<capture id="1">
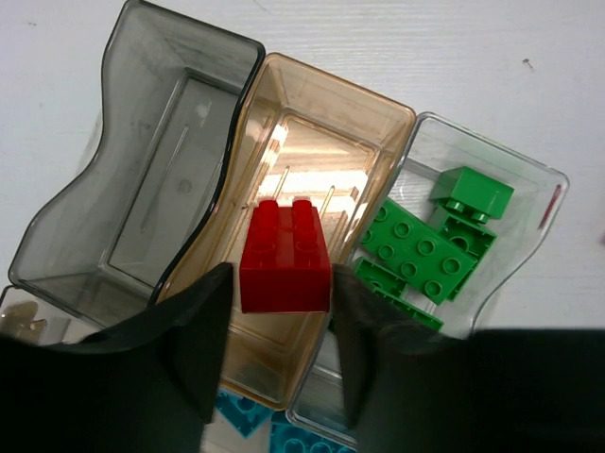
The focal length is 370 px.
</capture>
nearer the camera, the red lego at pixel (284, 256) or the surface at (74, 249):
The red lego at pixel (284, 256)
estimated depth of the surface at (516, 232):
193 millimeters
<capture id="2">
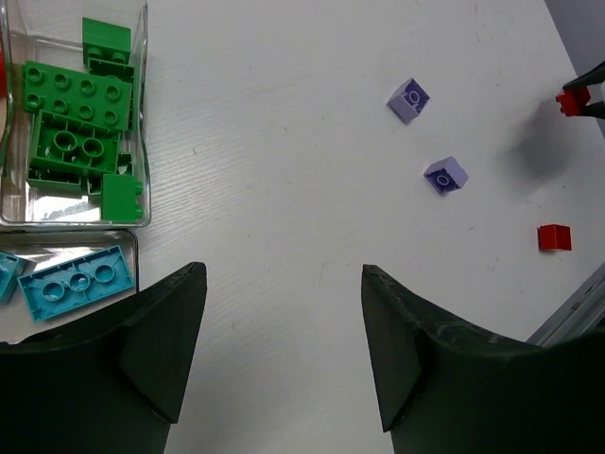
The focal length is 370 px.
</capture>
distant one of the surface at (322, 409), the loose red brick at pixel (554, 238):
The loose red brick at pixel (554, 238)
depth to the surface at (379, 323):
118 millimeters
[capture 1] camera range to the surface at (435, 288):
201 millimeters
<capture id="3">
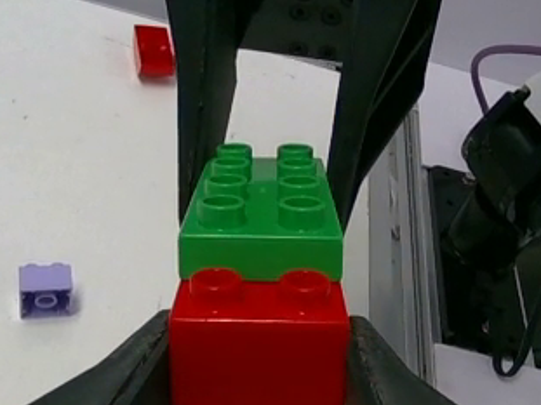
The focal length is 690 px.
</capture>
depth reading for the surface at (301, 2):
215 millimeters
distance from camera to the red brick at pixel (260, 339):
119 millimeters
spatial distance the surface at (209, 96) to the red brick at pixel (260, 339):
86 millimeters
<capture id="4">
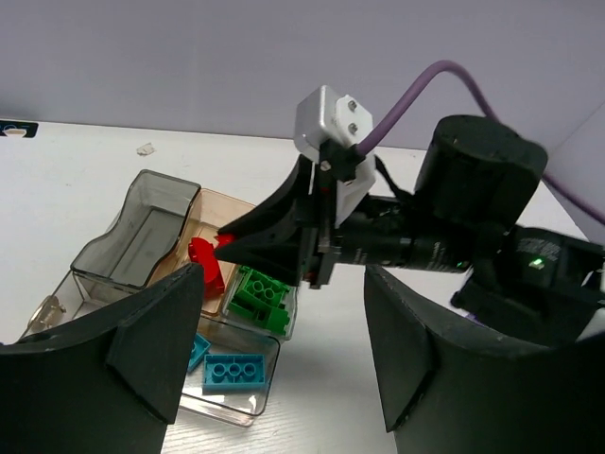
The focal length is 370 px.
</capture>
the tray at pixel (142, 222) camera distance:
498 millimeters
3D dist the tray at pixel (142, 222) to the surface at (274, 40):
319 millimeters
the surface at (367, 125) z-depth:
229 millimeters
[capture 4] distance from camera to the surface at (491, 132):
233 millimeters
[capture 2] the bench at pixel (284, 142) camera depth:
351 millimeters
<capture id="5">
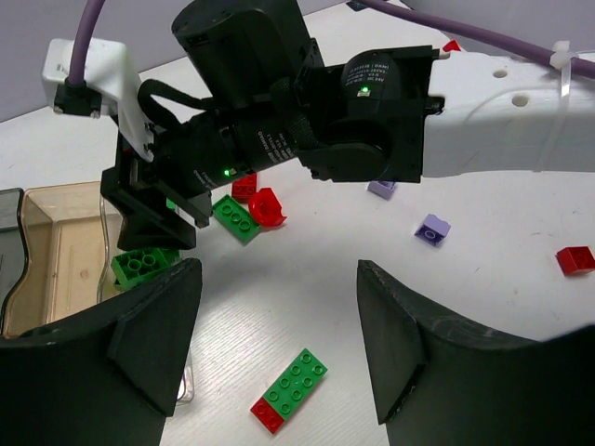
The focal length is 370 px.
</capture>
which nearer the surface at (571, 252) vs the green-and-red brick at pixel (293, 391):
The green-and-red brick at pixel (293, 391)
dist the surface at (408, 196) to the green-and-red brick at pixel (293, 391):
307 millimeters
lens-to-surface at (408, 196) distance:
514 millimeters
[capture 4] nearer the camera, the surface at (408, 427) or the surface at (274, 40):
The surface at (408, 427)
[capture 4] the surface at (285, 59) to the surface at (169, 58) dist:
169 millimeters
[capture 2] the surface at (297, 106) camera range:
362 millimeters
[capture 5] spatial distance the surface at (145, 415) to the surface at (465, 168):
216 millimeters
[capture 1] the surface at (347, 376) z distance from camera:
109 millimeters
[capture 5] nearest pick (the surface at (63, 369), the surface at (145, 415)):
The surface at (63, 369)
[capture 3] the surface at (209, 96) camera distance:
185 millimeters
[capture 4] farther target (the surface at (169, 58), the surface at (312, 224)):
The surface at (169, 58)
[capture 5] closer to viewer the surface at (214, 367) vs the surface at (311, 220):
The surface at (214, 367)
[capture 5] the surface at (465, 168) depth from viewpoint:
227 millimeters
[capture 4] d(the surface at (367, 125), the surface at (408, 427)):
180 millimeters
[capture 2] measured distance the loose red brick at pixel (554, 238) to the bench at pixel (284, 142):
370 millimeters
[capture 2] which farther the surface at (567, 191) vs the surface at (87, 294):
The surface at (567, 191)
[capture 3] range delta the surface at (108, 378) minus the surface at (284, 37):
-125 millimeters
